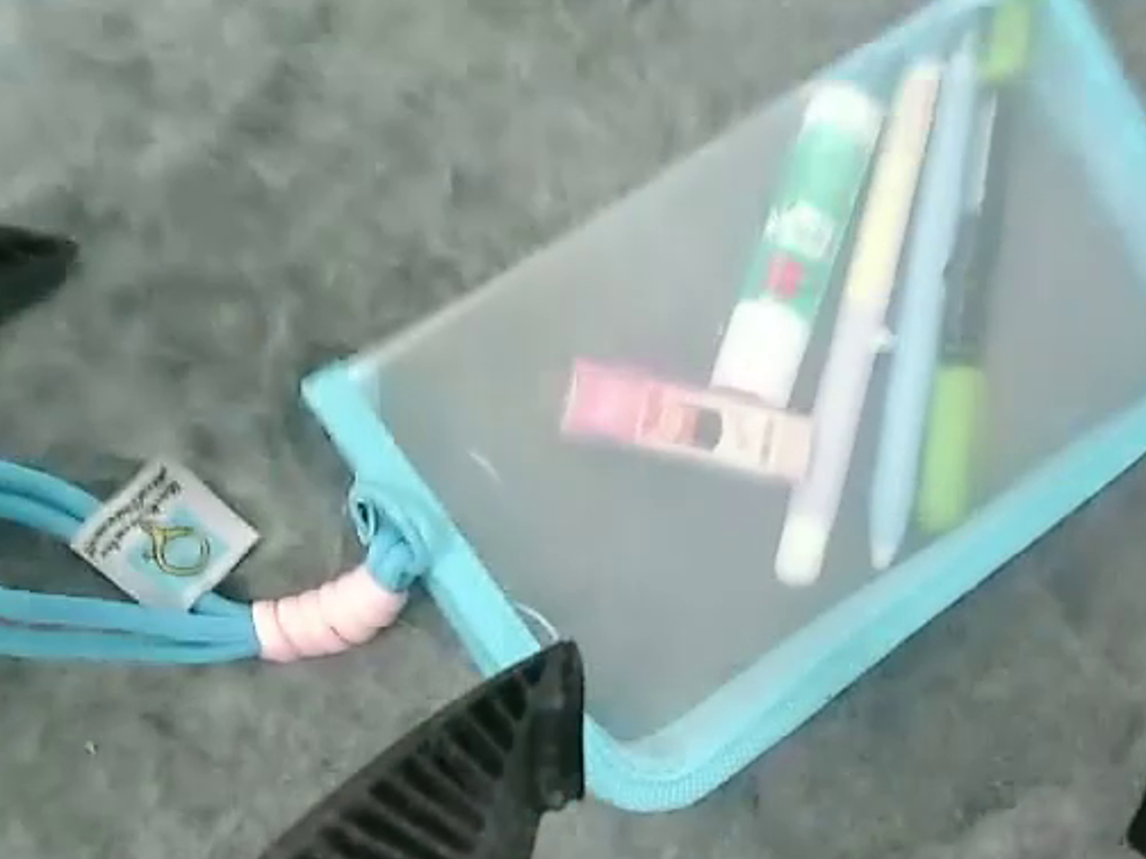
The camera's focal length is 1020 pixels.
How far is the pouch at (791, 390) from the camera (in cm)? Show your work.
Physical span ≈ 13.1 cm
Endpoints: (661, 174), (930, 621)
Span in the image = √((930 - 661)² + (621 - 174)²) = 522 px
Distance from the camera = focal length · physical span / span in the image = 1020 · 13.1 / 522 = 25.6 cm
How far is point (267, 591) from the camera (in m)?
0.236
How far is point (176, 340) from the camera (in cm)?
23.8
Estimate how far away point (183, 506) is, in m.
0.234
